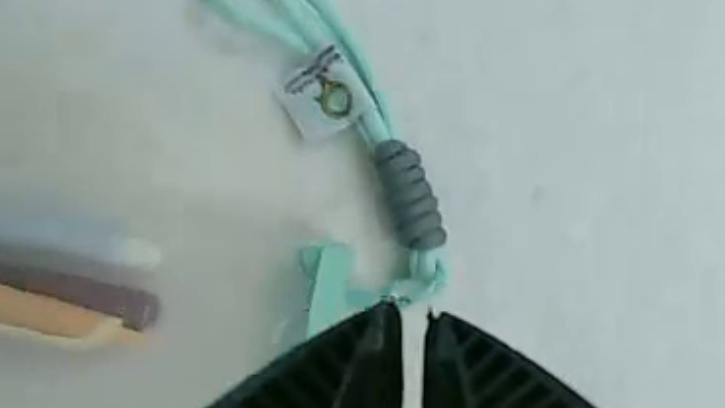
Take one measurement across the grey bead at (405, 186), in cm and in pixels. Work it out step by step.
Real size ≈ 4.0 cm
Edges: (390, 140), (426, 251)
Apparent size = √((426 - 390)² + (251 - 140)²) = 117 px
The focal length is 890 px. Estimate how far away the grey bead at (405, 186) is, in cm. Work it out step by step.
Distance from the camera = focal length × real size / apparent size = 890 × 4.0 / 117 = 30.4 cm
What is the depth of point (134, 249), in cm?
29.5
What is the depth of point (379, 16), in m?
0.319
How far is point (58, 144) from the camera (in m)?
0.297
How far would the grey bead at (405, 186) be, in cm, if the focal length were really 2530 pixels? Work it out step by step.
Distance from the camera = focal length × real size / apparent size = 2530 × 4.0 / 117 = 86.5 cm
